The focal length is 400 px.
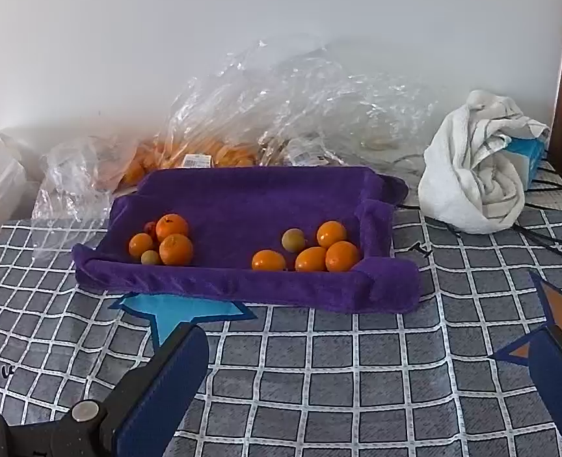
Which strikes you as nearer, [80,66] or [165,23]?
[165,23]

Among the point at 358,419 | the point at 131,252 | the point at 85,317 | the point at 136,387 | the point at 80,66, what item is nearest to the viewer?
the point at 136,387

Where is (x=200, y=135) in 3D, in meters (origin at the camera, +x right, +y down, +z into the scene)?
(-0.138, -0.150, 0.647)

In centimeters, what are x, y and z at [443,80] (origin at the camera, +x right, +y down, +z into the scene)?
(26.5, -25.1, 60.0)

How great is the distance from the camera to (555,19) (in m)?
0.492

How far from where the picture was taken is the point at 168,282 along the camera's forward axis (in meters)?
0.430

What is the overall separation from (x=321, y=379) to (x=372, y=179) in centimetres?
27.8

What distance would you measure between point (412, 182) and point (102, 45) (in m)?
0.600

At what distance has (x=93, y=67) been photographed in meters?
0.665

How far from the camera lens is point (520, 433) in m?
0.243

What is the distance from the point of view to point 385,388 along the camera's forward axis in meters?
0.315

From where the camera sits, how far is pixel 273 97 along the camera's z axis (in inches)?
24.46

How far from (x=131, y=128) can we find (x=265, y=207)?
37.1 centimetres

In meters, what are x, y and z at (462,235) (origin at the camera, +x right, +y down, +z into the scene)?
(0.217, 0.010, 0.447)

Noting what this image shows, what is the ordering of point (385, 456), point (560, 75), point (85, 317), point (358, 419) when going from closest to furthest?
point (385, 456)
point (358, 419)
point (85, 317)
point (560, 75)

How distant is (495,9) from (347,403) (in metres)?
0.613

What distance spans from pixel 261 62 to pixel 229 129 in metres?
0.123

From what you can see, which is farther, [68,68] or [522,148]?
[68,68]

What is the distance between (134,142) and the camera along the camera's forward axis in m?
0.655

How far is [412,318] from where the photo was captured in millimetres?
367

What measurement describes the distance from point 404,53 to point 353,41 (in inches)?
3.37

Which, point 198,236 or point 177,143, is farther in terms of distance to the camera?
point 177,143

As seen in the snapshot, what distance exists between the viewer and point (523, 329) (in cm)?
32.1
